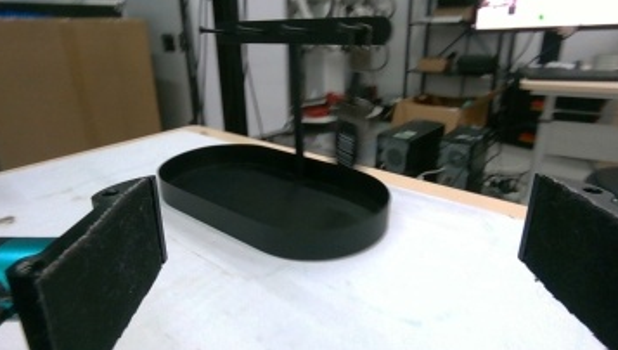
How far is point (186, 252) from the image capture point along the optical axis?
33.3cm

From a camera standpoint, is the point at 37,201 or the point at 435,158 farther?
the point at 435,158

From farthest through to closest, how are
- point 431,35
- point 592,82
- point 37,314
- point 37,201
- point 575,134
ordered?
point 431,35 → point 575,134 → point 592,82 → point 37,201 → point 37,314

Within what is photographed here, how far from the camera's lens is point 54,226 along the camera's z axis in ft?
1.265

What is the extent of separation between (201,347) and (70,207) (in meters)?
0.298

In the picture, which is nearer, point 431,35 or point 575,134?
point 575,134

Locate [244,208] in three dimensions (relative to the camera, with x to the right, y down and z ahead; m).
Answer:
(-0.070, 0.037, 0.410)

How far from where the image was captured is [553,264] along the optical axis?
8.4cm

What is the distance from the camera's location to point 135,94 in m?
2.277

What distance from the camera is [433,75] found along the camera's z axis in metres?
2.983

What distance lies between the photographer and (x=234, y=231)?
1.151 ft

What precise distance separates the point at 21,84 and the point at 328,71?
70.43 inches

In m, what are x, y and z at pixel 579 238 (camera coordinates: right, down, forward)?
(0.055, 0.013, 0.077)

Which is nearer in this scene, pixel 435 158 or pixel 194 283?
pixel 194 283

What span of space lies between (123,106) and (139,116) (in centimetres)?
12.1

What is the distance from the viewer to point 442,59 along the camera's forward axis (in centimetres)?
281.5

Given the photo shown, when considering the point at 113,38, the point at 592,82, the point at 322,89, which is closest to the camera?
the point at 592,82

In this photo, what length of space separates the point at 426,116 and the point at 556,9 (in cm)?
96.1

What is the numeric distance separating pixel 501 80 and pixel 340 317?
2.776 m

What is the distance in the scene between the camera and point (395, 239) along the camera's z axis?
0.339 m

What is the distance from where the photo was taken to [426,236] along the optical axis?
1.120 ft

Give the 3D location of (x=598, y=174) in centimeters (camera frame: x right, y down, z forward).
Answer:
(78.1, -0.2, 102.7)

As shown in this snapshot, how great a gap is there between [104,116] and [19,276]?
94.99 inches
